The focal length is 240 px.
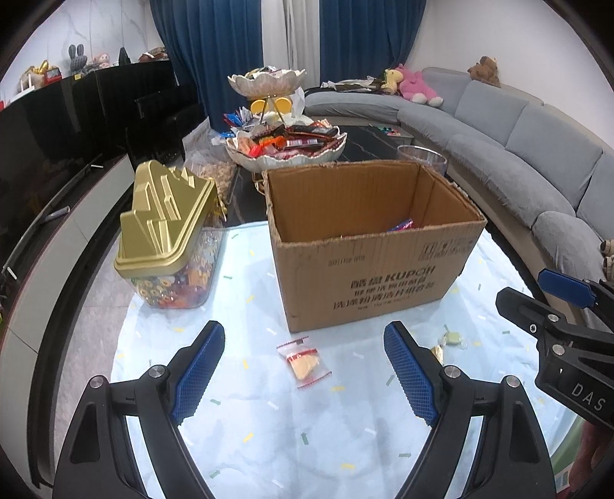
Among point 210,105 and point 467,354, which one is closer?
point 467,354

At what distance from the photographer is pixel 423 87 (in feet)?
5.230

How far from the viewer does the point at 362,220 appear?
35.9 centimetres

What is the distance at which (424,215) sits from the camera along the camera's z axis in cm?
32.9

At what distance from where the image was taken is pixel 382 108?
1.524m

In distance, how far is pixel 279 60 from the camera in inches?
67.80

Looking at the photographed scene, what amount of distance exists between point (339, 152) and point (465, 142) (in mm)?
958

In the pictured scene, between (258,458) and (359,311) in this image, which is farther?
(359,311)

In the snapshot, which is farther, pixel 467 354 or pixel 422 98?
pixel 422 98

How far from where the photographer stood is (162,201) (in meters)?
0.266

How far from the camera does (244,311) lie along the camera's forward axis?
1.038ft

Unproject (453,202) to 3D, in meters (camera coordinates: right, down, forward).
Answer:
(0.194, -0.076, 0.257)

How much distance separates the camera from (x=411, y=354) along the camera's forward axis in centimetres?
8.4

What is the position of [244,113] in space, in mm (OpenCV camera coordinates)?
(-238, -584, 783)

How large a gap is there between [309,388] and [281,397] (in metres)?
0.034

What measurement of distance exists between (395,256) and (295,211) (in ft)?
0.542

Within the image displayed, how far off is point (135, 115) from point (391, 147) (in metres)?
1.520

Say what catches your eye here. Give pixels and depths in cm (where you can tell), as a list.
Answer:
- grey sofa (518,146)
- yellow cake (305,363): 25.4 cm
- tiered snack dish (286,148): 44.7 cm
- open cardboard box (368,265): 21.2 cm
- pale green candy (451,339): 25.9 cm
